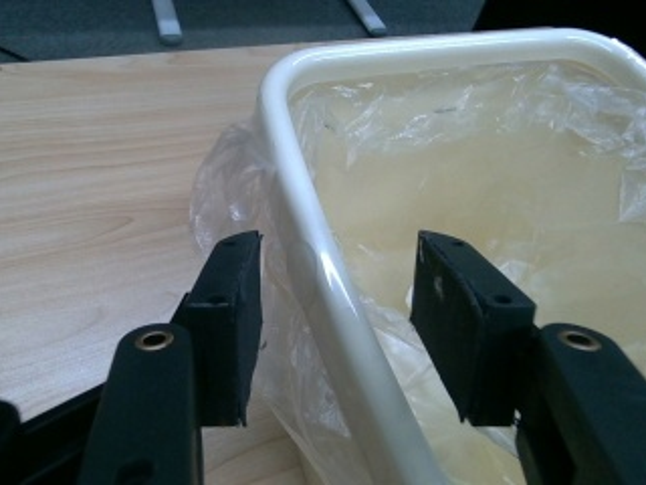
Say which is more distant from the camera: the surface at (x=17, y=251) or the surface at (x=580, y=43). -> the surface at (x=17, y=251)
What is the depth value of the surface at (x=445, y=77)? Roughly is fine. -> roughly 19 centimetres
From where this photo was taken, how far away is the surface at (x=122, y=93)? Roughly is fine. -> roughly 34 centimetres
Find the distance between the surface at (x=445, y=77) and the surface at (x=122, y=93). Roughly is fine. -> roughly 27 centimetres
